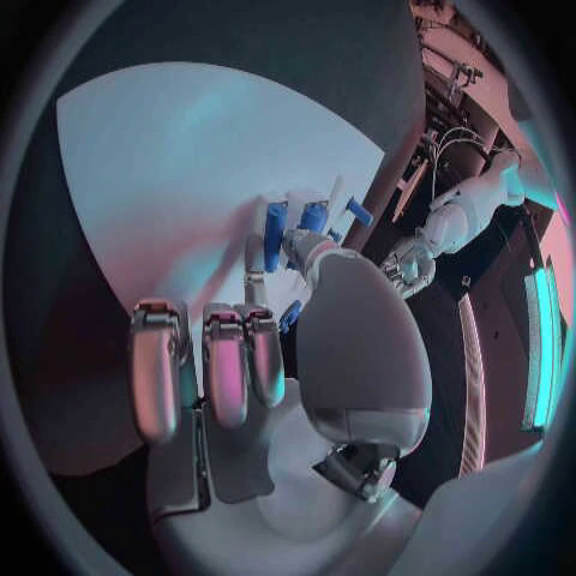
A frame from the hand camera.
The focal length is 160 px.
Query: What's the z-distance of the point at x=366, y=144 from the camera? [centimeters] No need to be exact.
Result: Roughly 17 cm from the viewpoint.
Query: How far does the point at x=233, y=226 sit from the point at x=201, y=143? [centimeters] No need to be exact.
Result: I get 6 cm.
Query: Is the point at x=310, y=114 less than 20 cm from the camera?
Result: yes
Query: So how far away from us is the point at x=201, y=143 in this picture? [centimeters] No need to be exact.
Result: Roughly 6 cm.
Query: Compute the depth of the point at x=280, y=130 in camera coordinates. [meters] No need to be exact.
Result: Roughly 0.09 m from the viewpoint.
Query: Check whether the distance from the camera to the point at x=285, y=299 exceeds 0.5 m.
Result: no
